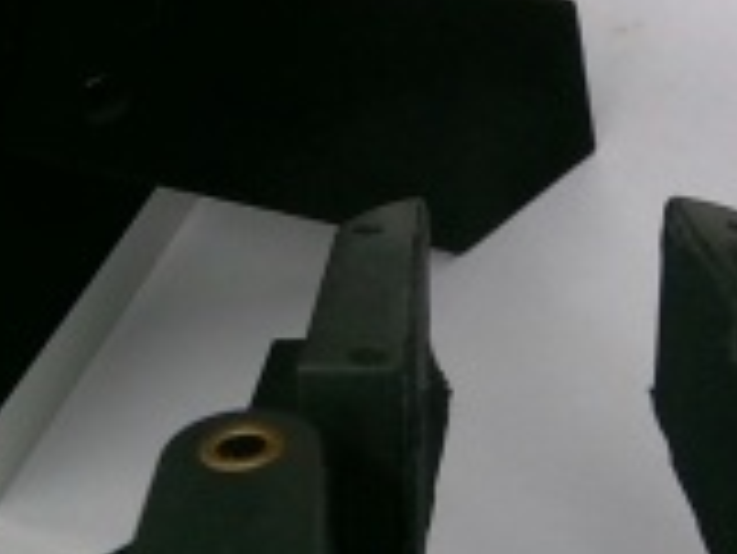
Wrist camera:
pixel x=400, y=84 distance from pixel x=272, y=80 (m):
0.032
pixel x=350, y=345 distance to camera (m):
0.078
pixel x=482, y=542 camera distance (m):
0.215
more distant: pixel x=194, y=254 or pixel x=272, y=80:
pixel x=194, y=254
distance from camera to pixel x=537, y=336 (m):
0.234
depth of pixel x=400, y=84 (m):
0.209
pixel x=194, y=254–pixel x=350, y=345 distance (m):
0.186
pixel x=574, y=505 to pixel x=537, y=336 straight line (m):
0.040
